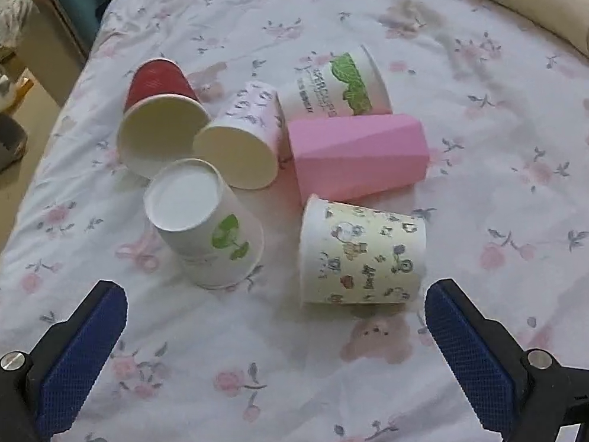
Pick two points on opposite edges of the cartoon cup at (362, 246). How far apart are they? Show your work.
Actual size ≈ 5.6 cm
Opposite edges: (358, 303), (366, 207)
Apparent size = √((366 − 358)² + (303 − 207)²) = 96 px
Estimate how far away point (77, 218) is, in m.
0.33
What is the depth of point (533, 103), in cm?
27.4
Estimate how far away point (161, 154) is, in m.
0.32
